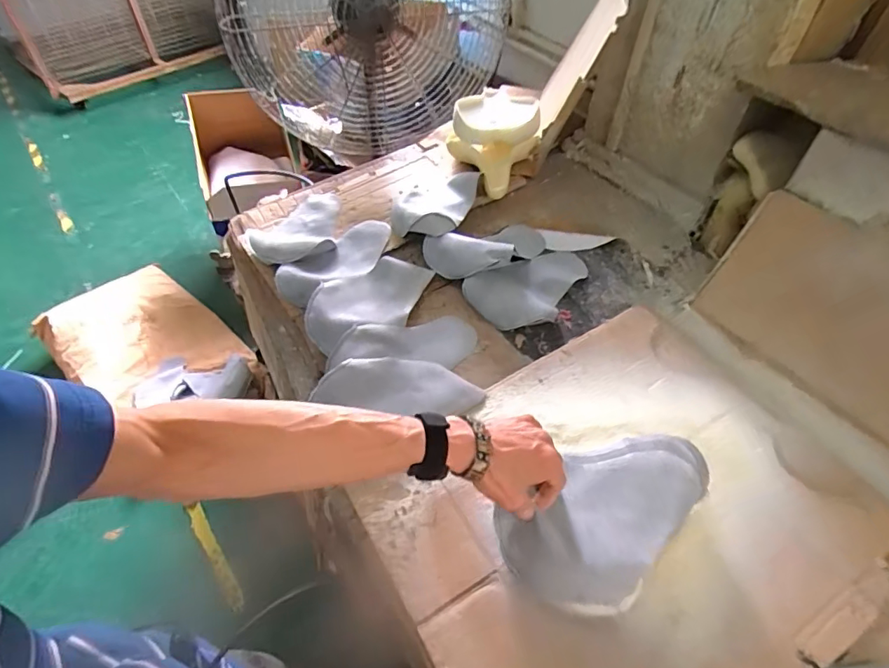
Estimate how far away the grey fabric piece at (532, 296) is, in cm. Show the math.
Opposite edges: (469, 303), (588, 270)
True size ≈ 22.8 cm
Size in pixels = √((588 − 469)² + (303 − 270)²) = 123 px
Focal length ≈ 510 px
Distance from the camera = focal length × true size / size in pixels = 510 × 22.8 / 123 = 94.5 cm
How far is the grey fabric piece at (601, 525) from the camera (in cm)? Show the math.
Opposite edges: (493, 507), (693, 506)
True size ≈ 23.0 cm
Size in pixels = √((693 − 493)² + (507 − 506)²) = 200 px
Distance from the camera = focal length × true size / size in pixels = 510 × 23.0 / 200 = 58.6 cm
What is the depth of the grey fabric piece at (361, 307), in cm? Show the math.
Opposite edges: (306, 329), (434, 273)
True size ≈ 25.3 cm
Size in pixels = √((434 − 306)² + (329 − 273)²) = 140 px
Distance from the camera = focal length × true size / size in pixels = 510 × 25.3 / 140 = 92.2 cm
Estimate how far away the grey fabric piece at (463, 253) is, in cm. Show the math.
Opposite edges: (422, 244), (510, 261)
True size ≈ 16.8 cm
Size in pixels = √((510 − 422)² + (261 − 244)²) = 90 px
Distance from the camera = focal length × true size / size in pixels = 510 × 16.8 / 90 = 95.2 cm
